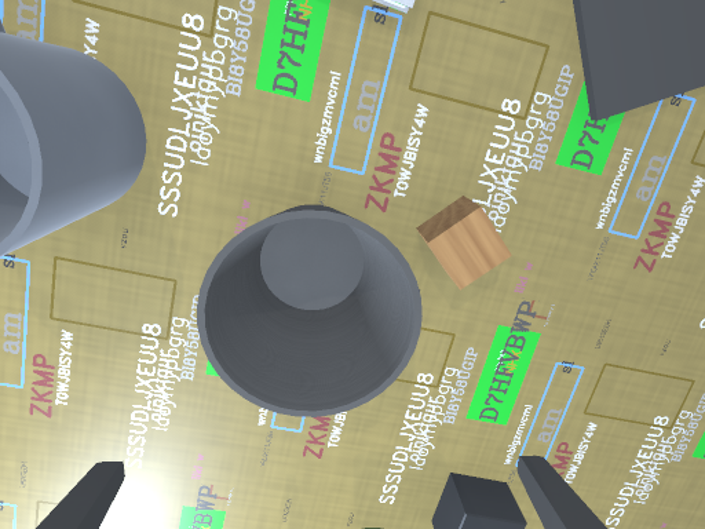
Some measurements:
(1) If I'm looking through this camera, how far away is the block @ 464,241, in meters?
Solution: Around 0.244 m.
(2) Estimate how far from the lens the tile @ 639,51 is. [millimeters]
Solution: Maybe 246 mm.
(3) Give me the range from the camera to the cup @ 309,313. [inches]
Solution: I'd say 10.8 in.
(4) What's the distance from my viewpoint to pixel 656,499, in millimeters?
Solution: Depth: 343 mm.
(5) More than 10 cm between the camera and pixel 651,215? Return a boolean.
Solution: True
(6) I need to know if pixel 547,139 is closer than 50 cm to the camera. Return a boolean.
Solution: True
